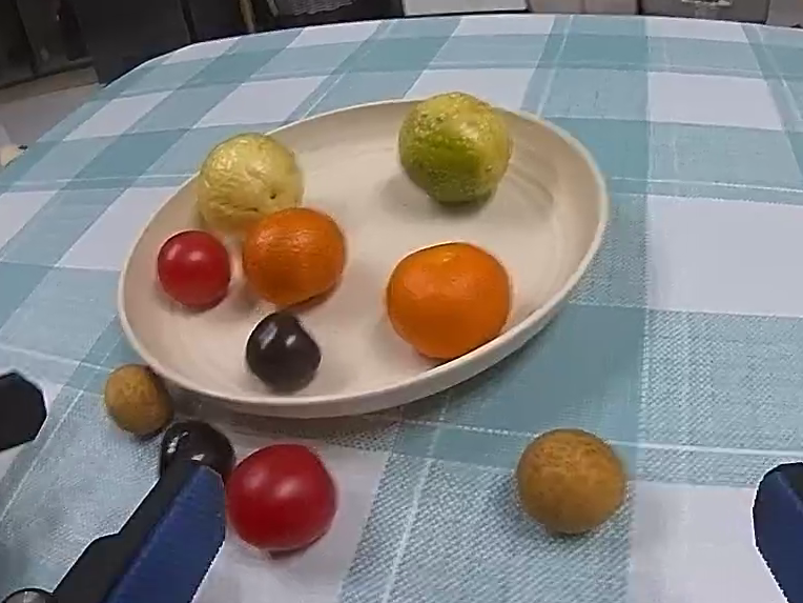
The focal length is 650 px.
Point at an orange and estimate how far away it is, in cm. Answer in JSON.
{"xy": [446, 293], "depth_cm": 19.9}
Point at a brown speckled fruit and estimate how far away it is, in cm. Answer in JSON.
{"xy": [568, 474], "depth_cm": 15.4}
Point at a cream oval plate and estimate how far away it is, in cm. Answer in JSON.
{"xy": [544, 217], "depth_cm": 27.2}
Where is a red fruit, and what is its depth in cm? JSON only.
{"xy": [282, 497], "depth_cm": 15.5}
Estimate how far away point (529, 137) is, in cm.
29.5
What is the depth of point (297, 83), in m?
0.448
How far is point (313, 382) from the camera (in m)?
0.213
